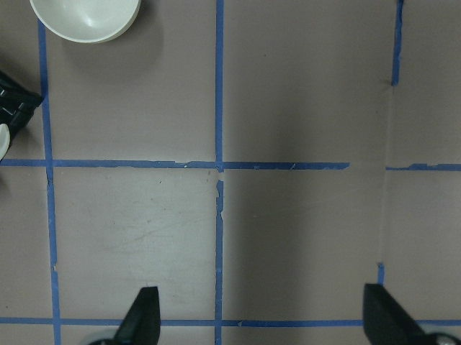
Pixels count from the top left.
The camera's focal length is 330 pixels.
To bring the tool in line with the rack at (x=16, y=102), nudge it left.
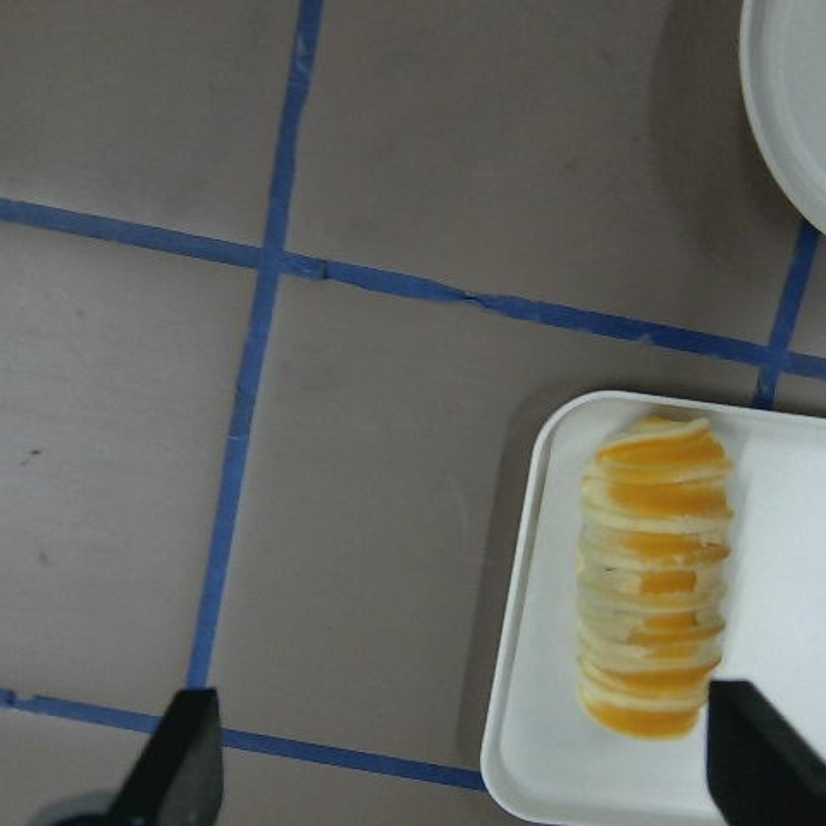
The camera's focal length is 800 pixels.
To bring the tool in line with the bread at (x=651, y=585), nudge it right.
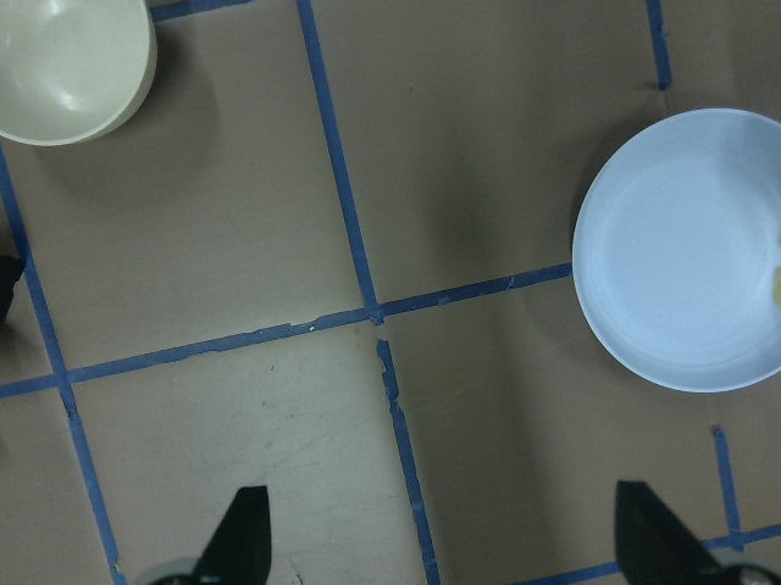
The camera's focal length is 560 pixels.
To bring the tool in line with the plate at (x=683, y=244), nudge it right.
